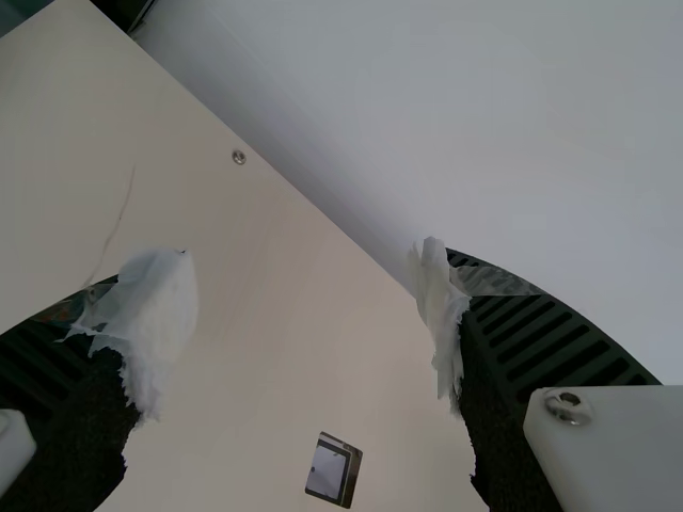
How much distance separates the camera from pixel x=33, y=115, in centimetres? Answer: 25.6 centimetres
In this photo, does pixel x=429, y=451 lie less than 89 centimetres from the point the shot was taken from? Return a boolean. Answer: true
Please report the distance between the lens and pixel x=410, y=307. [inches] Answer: 19.8 inches
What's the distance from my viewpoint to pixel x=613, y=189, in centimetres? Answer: 38.4 centimetres
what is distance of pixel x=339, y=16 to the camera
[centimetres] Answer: 33.0 centimetres
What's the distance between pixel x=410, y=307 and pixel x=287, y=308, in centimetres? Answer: 18.6 centimetres
